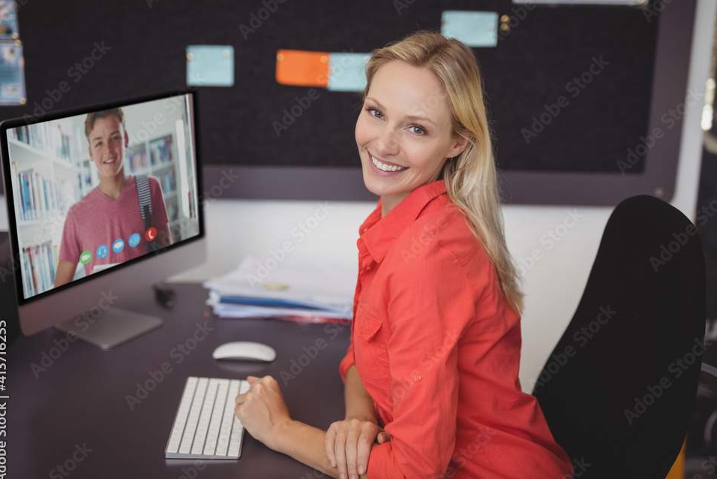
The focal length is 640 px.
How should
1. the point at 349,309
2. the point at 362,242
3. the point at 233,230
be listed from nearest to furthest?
1. the point at 362,242
2. the point at 349,309
3. the point at 233,230

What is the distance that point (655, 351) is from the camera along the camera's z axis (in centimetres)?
80

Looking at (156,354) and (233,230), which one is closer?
(156,354)

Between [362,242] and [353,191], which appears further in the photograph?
[353,191]

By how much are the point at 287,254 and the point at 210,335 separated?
41 centimetres

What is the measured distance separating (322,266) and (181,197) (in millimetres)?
397

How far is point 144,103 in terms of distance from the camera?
121 centimetres

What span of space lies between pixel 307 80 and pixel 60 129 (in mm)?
620

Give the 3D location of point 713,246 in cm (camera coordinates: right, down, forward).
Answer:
(103, 2, 186)

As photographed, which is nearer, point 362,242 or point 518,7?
point 362,242

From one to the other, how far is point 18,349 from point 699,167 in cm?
156

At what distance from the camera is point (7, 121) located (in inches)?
39.0

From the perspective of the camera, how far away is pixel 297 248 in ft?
5.42

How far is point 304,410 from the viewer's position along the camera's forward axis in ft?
3.46

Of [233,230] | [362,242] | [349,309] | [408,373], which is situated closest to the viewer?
[408,373]

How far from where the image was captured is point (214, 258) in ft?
5.47

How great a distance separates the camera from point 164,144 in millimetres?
1264

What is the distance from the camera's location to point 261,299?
1.37 meters

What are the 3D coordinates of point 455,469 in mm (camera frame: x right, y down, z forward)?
(140, 331, 922)

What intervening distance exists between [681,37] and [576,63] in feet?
0.78

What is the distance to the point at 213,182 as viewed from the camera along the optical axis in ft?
5.19

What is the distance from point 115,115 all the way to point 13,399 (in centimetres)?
51

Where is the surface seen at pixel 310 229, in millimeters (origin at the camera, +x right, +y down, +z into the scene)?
(-124, -26, 1639)
